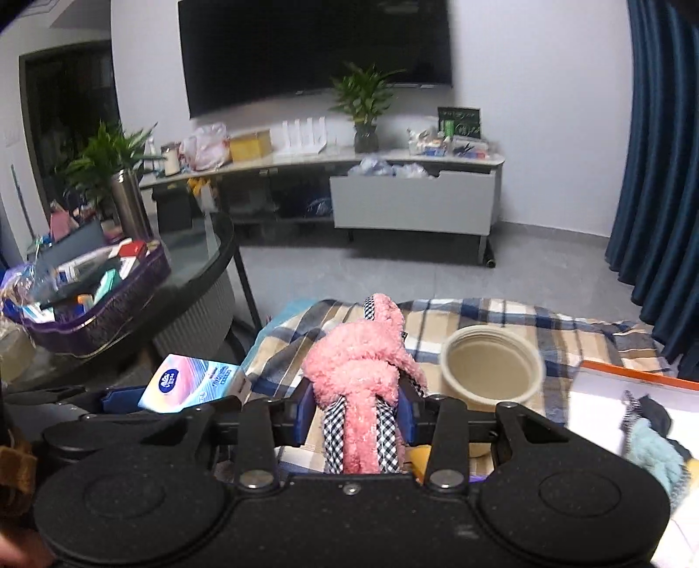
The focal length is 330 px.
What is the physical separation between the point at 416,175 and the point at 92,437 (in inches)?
45.96

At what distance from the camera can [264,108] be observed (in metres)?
1.417

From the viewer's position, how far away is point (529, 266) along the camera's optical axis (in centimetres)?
128.2

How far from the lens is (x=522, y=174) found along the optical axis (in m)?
1.335

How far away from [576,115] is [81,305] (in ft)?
5.941

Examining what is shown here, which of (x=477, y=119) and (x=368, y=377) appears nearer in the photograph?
(x=368, y=377)

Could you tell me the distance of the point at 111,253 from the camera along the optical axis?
0.459 metres

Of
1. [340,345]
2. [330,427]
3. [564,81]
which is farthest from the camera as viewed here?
[564,81]

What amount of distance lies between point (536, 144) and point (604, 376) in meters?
1.387

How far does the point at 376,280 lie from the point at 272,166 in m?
0.656

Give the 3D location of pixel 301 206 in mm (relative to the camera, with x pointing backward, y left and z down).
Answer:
(-1418, 232, -450)

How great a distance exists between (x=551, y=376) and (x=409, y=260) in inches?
42.24

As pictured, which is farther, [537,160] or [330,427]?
[537,160]

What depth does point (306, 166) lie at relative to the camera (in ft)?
4.051

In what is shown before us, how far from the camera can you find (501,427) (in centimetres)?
7.7

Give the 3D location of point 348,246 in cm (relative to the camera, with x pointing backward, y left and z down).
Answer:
(-151.2, 2.2, -28.1)

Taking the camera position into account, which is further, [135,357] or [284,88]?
[284,88]

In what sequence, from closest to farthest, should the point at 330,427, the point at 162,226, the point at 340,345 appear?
the point at 330,427 < the point at 340,345 < the point at 162,226

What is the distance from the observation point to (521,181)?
1359 mm

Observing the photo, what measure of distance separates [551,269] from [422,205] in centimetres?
67.1

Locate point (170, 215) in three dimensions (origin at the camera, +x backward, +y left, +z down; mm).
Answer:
(-679, 442, -220)

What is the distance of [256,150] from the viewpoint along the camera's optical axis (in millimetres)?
1404

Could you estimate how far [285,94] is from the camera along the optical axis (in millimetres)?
1305
